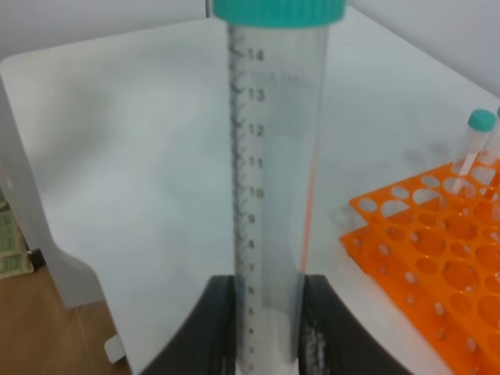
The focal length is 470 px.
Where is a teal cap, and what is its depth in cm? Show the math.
Position in the image: (481, 120)
Edges: (479, 130), (485, 110)
Size in pixels = sqrt((485 - 479)**2 + (130 - 110)**2) = 21 px
Real size ~ 1.9 cm
Distance from the camera = focal length * real size / size in pixels = 470 * 1.9 / 21 = 42.5 cm
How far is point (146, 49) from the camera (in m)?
0.712
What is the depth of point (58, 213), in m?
0.463
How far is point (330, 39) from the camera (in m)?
0.769
